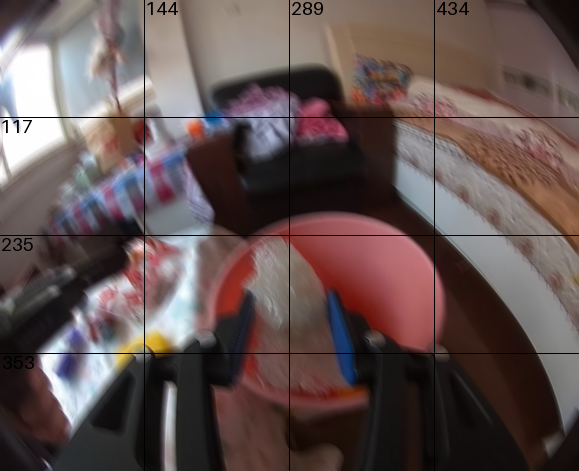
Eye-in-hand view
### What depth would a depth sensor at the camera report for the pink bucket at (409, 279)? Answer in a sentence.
The pink bucket at (409, 279) is at a depth of 22.3 centimeters.

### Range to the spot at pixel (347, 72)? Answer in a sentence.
The distance from the camera to the spot at pixel (347, 72) is 112.8 centimeters.

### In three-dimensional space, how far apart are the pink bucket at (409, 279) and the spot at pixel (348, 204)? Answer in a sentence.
The actual distance between the pink bucket at (409, 279) and the spot at pixel (348, 204) is close to 86.5 centimeters.

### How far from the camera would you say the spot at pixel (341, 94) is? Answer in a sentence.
In this image, the depth of the spot at pixel (341, 94) is roughly 121.9 centimeters.

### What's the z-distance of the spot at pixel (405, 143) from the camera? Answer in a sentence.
The spot at pixel (405, 143) lies at roughly 84.9 centimeters from the camera.

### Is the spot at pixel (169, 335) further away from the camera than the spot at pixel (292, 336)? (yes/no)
yes

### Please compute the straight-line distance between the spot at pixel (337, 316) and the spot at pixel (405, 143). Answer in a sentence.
Measured point to point, the spot at pixel (337, 316) and the spot at pixel (405, 143) are 101.6 centimeters apart.

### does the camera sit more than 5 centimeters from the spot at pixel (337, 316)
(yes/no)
yes

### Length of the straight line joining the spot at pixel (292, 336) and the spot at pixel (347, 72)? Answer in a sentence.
A straight line from the spot at pixel (292, 336) to the spot at pixel (347, 72) would be 157.4 centimeters long.

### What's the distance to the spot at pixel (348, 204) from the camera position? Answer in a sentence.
The camera is separated from the spot at pixel (348, 204) by 104.8 centimeters.

